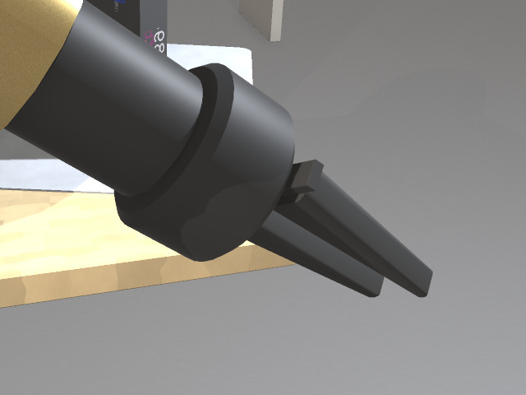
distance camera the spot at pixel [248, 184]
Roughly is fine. 334 millimeters
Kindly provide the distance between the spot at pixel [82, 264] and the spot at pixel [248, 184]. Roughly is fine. 286 millimeters
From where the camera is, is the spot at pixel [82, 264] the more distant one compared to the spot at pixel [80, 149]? Yes
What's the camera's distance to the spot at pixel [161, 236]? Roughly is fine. 347 millimeters
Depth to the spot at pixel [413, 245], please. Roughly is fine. 1776 millimeters
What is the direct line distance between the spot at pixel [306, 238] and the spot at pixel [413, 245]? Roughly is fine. 1392 millimeters
